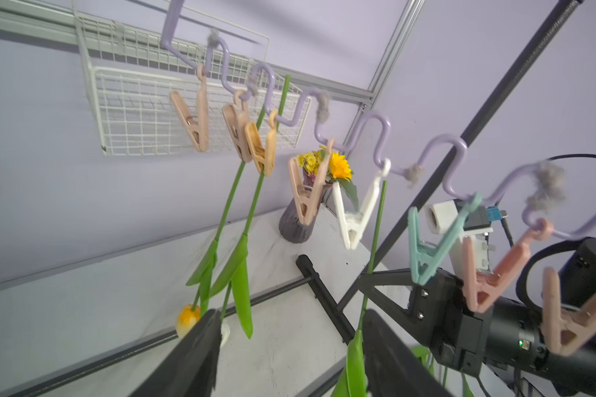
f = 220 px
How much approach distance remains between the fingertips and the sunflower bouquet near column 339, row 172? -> It's 41.4 centimetres.
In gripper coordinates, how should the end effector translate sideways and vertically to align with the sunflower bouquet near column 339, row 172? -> You'd move 10.5 centimetres to the right and 9.8 centimetres down.
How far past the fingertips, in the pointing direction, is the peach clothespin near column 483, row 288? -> 5.7 centimetres forward.
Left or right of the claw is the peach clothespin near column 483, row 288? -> I'd say right.
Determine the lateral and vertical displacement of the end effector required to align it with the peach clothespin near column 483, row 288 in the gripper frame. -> The in-plane displacement from the gripper axis to the peach clothespin near column 483, row 288 amounts to 14.1 centimetres to the right and 4.5 centimetres down.
